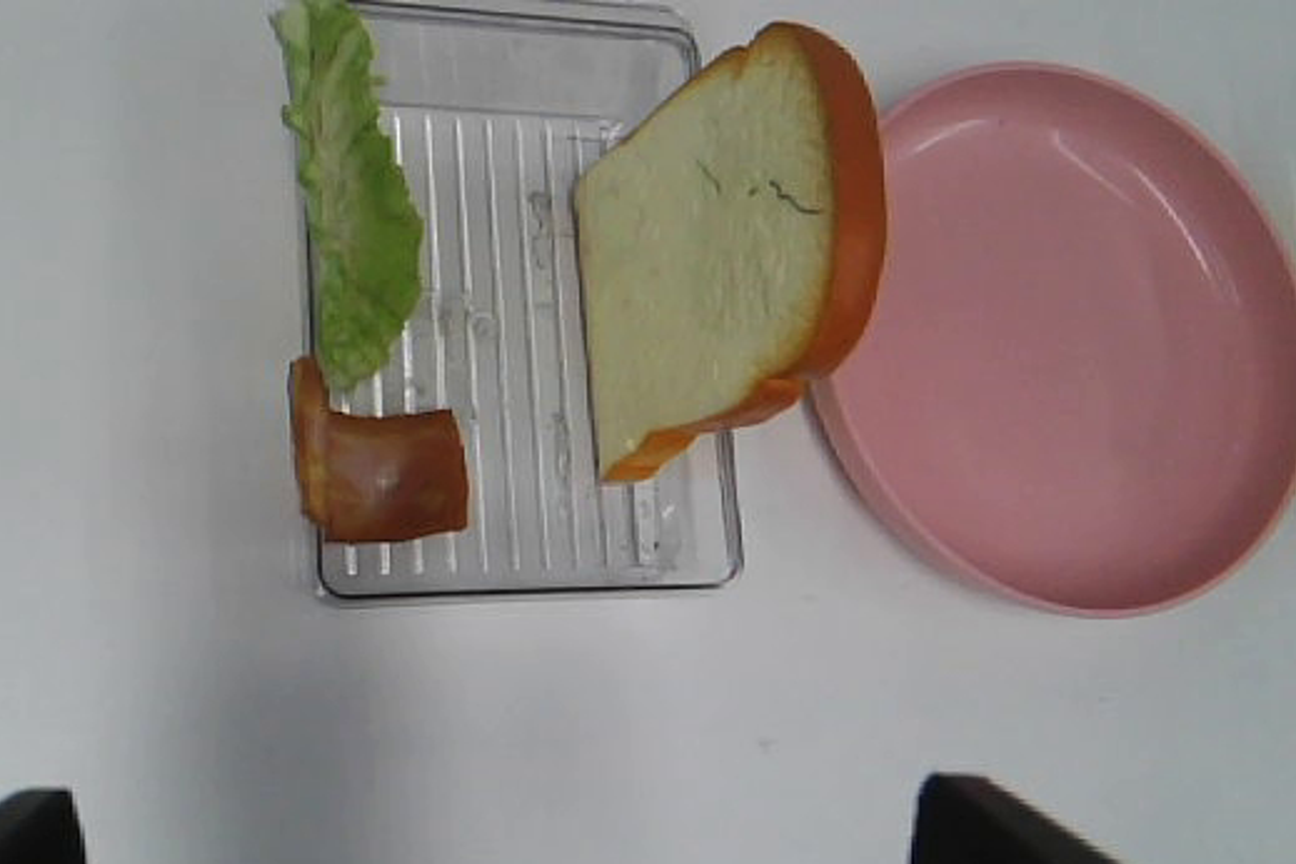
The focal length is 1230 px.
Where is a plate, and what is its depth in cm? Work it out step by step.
Location: (1062, 410)
Edges: (1016, 598), (1139, 96)
Size in pixels = sqrt((1139 - 1016)^2 + (598 - 96)^2) = 517 px
Actual size: about 20.3 cm
Depth = focal length * actual size / size in pixels = 1230 * 20.3 / 517 = 48.3 cm
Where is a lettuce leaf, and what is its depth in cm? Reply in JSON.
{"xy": [363, 218], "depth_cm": 39.3}
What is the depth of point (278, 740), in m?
0.38
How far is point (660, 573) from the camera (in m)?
0.43
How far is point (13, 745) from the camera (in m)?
0.36
